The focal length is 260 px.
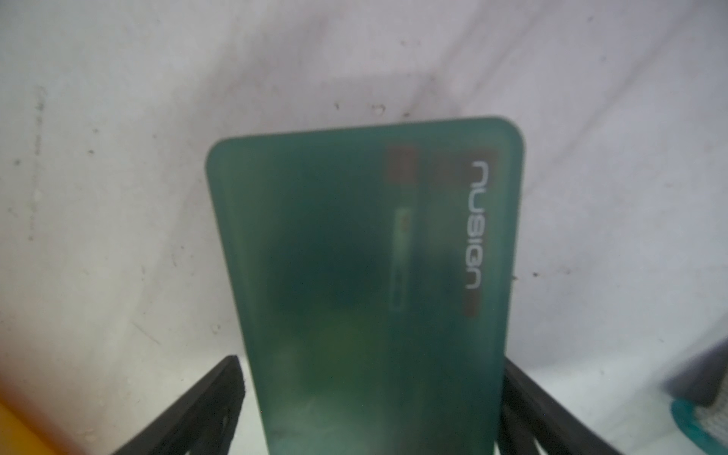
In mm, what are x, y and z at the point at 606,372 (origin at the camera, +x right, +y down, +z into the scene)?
(91, 52, 94)

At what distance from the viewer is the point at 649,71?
68 millimetres

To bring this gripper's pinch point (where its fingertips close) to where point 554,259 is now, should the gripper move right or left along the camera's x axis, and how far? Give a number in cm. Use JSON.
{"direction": "right", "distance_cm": 6.3}

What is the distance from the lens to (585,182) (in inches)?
3.01

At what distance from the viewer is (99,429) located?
12.3 centimetres

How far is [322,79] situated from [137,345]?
0.125 m

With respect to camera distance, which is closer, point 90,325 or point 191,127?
point 191,127

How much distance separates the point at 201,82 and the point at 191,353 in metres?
0.098

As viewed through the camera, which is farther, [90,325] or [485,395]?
[90,325]

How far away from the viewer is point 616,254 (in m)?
0.082

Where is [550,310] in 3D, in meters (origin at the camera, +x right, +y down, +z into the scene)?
(0.066, 0.028, 0.088)

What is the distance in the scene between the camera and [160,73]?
0.078 meters

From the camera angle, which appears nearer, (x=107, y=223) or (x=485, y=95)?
(x=485, y=95)

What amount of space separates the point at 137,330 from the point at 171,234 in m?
0.047

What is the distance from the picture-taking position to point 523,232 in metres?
0.082

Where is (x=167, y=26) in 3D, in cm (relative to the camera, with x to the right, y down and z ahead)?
(-5.6, -5.3, 7.4)

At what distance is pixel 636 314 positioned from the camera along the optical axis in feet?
0.285

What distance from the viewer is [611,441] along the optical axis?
0.335 feet

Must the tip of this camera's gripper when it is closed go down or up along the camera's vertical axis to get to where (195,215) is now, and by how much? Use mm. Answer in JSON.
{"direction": "up", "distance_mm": 53}

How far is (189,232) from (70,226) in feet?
0.152

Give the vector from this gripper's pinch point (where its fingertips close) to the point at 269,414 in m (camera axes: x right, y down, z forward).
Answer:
(-0.027, 0.002, -0.020)

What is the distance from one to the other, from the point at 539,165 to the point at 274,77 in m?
0.083

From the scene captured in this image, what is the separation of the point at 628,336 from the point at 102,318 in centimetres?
20.0

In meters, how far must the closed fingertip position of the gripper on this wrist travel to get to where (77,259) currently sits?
0.115

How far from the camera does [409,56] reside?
7.1 cm
